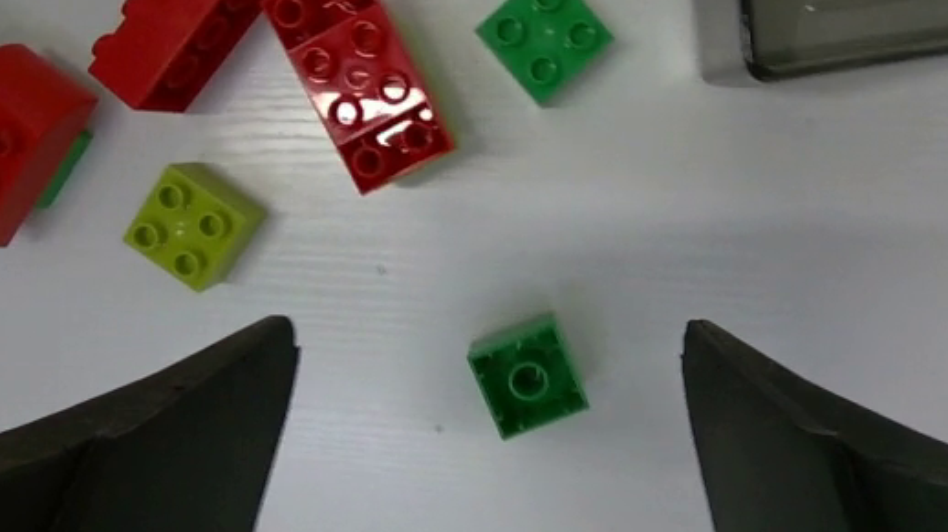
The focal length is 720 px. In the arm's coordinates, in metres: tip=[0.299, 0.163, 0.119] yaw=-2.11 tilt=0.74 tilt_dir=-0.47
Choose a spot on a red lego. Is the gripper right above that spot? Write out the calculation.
Red lego: pixel (194, 11)
Going straight down, the gripper lands at: (517, 259)
Offset right in the image ~ -0.095 m
Offset up in the image ~ 0.079 m
Image right, in the arm's axes = (cos(yaw), sin(yaw)) = (cos(-2.11), sin(-2.11)) = (-0.513, -0.858)
Image up, in the arm's axes = (-sin(yaw), cos(yaw)) = (0.858, -0.513)
Move = offset right * image right + offset up * image up = -0.095 * (-0.513, -0.858) + 0.079 * (0.858, -0.513) = (0.117, 0.041) m
Goal = tip + move = (0.299, 0.163) + (0.117, 0.041) = (0.416, 0.204) m
Distance to move = sqrt(0.117**2 + 0.041**2) = 0.124 m
Lined up (within 0.02 m)? 0.124 >= 0.02, so no
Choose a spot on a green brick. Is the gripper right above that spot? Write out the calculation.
Green brick: pixel (194, 225)
Going straight down, the gripper lands at: (517, 259)
Offset right in the image ~ -0.105 m
Offset up in the image ~ 0.013 m
Image right, in the arm's axes = (cos(yaw), sin(yaw)) = (cos(-2.11), sin(-2.11)) = (-0.513, -0.858)
Image up, in the arm's axes = (-sin(yaw), cos(yaw)) = (0.858, -0.513)
Move = offset right * image right + offset up * image up = -0.105 * (-0.513, -0.858) + 0.013 * (0.858, -0.513) = (0.065, 0.083) m
Goal = tip + move = (0.299, 0.163) + (0.065, 0.083) = (0.364, 0.246) m
Distance to move = sqrt(0.065**2 + 0.083**2) = 0.105 m
Lined up (within 0.02 m)? 0.105 >= 0.02, so no
